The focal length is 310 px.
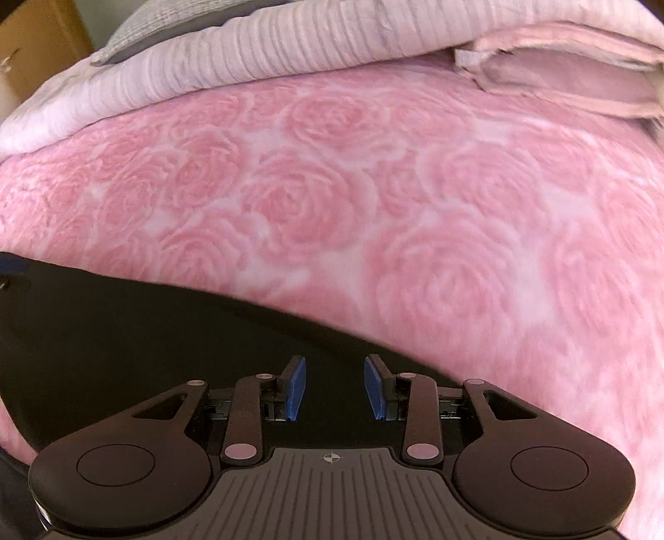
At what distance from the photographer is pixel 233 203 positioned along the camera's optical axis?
298mm

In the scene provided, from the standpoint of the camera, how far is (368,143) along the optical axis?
31.8cm

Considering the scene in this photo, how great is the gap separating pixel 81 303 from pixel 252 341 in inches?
8.34

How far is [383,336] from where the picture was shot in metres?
0.22

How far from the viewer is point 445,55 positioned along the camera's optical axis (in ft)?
1.18

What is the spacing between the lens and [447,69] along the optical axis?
369mm

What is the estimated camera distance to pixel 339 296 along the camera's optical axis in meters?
0.24

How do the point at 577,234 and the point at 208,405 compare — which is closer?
the point at 208,405

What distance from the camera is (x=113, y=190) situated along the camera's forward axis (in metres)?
0.34

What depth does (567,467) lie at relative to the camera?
43 mm

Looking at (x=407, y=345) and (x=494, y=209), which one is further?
(x=494, y=209)

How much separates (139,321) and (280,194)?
18.0cm

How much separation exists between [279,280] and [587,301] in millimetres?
277

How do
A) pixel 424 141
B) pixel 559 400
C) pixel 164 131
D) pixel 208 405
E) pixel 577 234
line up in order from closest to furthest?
pixel 208 405 < pixel 559 400 < pixel 577 234 < pixel 424 141 < pixel 164 131

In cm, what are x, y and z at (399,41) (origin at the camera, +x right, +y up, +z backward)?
(9.0, 34.0, -31.6)

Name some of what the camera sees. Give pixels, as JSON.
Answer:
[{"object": "folded pink cover", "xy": [560, 74]}]

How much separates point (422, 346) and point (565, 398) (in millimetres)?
128

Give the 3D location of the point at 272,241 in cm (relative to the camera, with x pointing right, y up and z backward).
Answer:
(-5.4, 4.5, -27.2)
